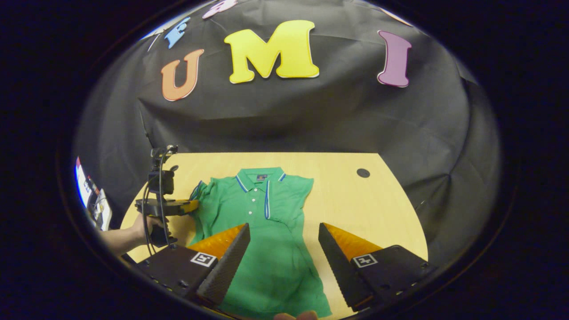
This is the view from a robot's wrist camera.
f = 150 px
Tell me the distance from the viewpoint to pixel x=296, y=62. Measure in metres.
0.366
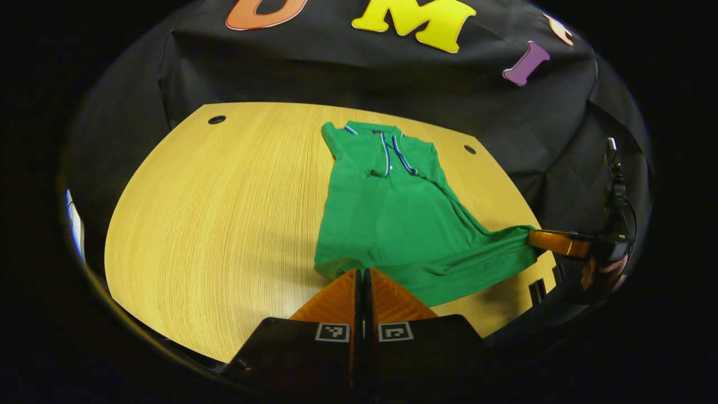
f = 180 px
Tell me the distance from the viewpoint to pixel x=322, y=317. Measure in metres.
0.072
